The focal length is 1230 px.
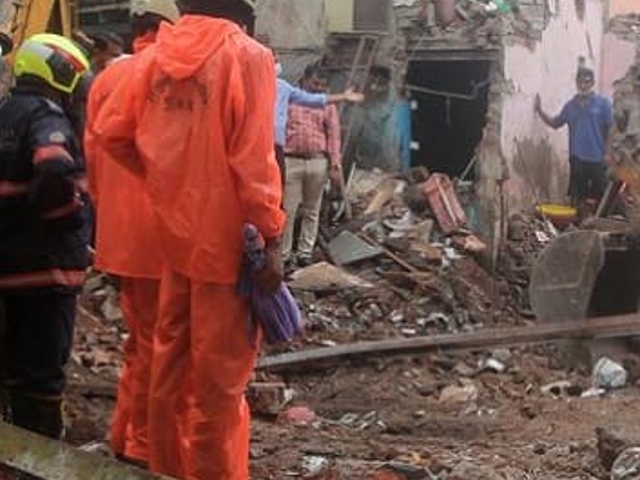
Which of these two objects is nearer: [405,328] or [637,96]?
[405,328]

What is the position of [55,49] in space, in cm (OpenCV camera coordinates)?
(-98, -71, 464)

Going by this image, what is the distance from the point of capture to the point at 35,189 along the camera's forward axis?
4470 mm

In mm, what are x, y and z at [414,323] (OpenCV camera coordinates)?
(783, 692, 10161)

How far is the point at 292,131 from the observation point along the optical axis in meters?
10.6

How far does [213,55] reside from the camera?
12.6ft

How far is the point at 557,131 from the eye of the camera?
50.5ft

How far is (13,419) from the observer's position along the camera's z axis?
477 centimetres

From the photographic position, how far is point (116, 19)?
15393mm

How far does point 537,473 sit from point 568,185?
9703 mm

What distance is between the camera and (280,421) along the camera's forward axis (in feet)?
22.5

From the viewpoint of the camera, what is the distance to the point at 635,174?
727 cm

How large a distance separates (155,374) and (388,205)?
28.6ft

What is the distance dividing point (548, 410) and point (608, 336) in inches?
48.8

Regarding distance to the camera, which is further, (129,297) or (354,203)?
(354,203)

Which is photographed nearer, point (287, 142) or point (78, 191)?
point (78, 191)

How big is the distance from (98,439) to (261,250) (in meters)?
2.11

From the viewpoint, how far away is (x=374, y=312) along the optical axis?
10.1 metres

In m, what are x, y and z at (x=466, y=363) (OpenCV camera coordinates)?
(1.03, 0.87, 8.58)

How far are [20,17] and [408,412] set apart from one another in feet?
10.5

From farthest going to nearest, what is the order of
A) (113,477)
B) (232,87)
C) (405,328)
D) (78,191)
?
(405,328) > (78,191) > (232,87) > (113,477)

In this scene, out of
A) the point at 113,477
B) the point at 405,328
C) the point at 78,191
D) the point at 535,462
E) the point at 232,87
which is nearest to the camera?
the point at 113,477

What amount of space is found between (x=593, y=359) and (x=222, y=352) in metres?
5.09
